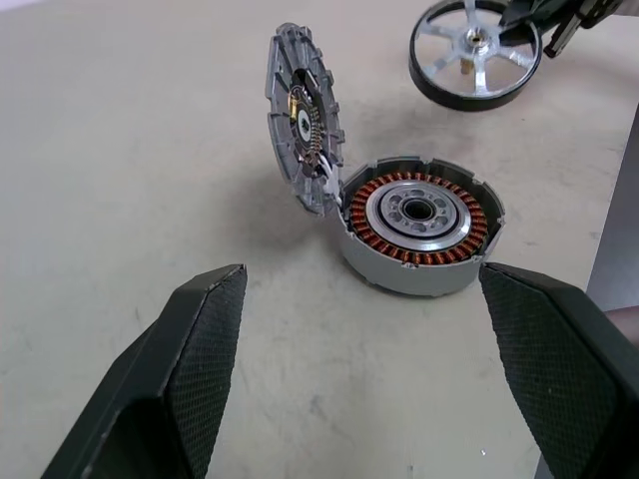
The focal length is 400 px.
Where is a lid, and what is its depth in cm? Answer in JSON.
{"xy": [307, 137], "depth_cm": 17.8}
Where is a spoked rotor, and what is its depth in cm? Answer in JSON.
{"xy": [475, 39], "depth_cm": 22.7}
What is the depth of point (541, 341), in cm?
7.5
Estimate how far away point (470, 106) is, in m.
0.231
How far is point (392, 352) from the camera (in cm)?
17.6
